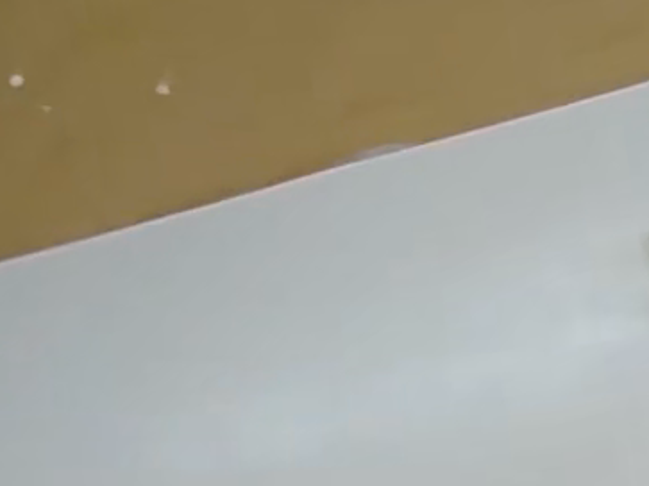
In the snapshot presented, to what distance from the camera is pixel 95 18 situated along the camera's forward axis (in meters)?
0.682

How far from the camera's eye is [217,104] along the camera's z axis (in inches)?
26.13

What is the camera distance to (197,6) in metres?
0.679

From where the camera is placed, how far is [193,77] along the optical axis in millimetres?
667

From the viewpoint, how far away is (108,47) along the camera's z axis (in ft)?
2.215

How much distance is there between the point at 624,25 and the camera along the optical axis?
0.654 meters

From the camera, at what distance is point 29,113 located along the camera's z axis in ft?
2.178

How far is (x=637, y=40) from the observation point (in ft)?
2.134

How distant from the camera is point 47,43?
2.220 feet
